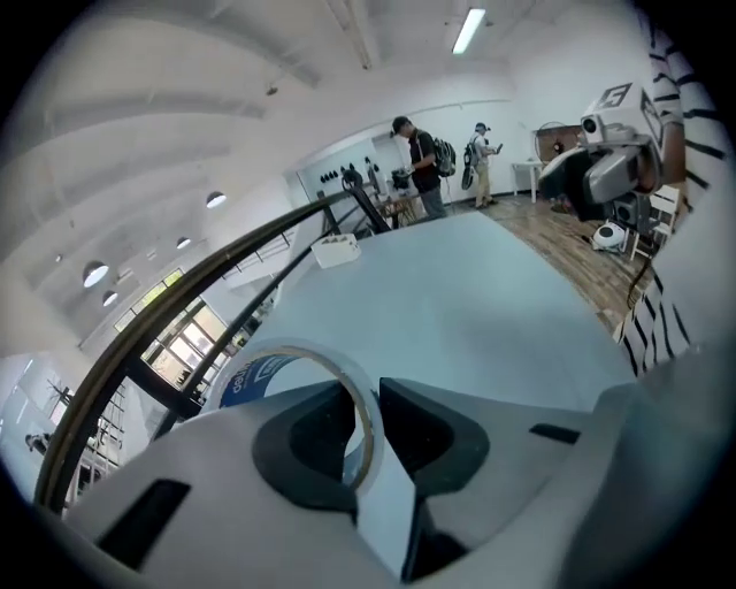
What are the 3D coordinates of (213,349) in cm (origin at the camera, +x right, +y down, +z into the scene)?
(-50.0, 17.9, 44.3)

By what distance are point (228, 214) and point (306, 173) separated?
109.20 inches

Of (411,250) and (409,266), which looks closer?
(409,266)

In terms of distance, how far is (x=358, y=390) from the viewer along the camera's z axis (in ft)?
0.271

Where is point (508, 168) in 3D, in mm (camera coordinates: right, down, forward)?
(3912, -3473, 3344)

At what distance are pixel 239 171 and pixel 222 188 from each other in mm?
726

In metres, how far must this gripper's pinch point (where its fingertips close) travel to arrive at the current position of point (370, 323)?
0.238

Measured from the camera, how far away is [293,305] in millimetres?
550

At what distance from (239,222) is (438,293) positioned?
6.202m

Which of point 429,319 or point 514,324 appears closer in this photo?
point 514,324

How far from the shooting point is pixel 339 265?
0.680 metres

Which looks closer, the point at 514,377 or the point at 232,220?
the point at 514,377

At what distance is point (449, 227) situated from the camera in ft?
1.999

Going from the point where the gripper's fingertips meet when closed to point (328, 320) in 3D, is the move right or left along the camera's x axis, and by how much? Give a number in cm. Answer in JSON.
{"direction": "left", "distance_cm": 10.1}

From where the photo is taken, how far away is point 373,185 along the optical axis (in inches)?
138.87

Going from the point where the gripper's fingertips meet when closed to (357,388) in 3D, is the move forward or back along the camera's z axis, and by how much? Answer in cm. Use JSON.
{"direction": "back", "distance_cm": 2.7}

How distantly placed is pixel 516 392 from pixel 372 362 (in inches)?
8.22

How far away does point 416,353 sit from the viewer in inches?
10.07

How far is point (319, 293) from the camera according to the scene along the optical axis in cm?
54.3

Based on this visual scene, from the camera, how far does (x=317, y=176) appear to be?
488.8 cm

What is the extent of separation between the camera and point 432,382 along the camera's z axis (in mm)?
210

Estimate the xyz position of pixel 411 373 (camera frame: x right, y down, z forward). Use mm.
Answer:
(64, 114, 234)

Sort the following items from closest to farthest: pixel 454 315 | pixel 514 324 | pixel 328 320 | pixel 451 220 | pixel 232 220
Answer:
1. pixel 514 324
2. pixel 454 315
3. pixel 328 320
4. pixel 451 220
5. pixel 232 220

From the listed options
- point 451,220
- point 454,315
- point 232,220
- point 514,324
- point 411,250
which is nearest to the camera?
point 514,324

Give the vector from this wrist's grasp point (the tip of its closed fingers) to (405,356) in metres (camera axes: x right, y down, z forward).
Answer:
(0.053, 0.044, 0.150)

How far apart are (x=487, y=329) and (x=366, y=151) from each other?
20.668 feet

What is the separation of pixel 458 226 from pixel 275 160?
5201mm
